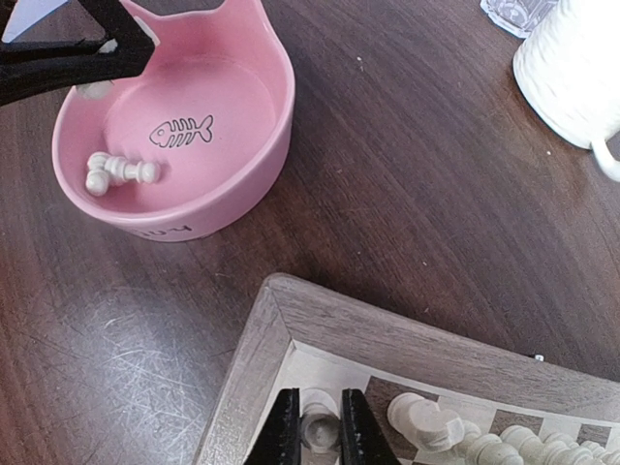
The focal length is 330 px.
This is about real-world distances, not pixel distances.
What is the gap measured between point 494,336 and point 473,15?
25.9 cm

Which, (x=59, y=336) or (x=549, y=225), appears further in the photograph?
(x=549, y=225)

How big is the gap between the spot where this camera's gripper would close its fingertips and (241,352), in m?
0.040

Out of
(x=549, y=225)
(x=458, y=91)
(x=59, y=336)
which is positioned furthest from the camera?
(x=458, y=91)

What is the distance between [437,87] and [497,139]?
0.051 meters

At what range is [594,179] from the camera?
17.9 centimetres

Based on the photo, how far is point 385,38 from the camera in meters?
0.202

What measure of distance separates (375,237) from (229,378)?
9.3 cm

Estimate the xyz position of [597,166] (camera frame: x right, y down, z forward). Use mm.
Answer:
(215, -49, 184)

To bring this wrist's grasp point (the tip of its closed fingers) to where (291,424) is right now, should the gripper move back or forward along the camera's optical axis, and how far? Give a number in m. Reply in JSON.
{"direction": "back", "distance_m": 0.018}

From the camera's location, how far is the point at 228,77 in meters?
0.172

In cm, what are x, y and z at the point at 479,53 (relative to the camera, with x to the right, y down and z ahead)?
(12.5, -13.5, 20.5)

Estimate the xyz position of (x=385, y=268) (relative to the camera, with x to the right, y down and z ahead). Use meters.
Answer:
(0.033, 0.019, 0.154)

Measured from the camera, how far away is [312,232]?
0.158 meters

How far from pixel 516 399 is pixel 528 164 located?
0.142m

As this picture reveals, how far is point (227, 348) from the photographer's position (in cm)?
14.0

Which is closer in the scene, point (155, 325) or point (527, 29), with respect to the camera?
point (155, 325)

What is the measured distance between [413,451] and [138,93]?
0.235 meters

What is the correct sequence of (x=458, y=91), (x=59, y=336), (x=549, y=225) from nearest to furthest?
(x=59, y=336) < (x=549, y=225) < (x=458, y=91)

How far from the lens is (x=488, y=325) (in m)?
0.148

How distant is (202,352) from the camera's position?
13.9 cm

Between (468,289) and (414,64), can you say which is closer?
(468,289)

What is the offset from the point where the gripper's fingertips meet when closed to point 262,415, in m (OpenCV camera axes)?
(-0.022, 0.015, 0.018)

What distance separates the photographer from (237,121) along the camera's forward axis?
16.3 cm

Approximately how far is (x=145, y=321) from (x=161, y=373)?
0.026m

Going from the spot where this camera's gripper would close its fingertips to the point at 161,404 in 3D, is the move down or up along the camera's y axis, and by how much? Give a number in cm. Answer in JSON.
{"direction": "down", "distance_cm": 2.9}

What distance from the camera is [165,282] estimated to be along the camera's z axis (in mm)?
147
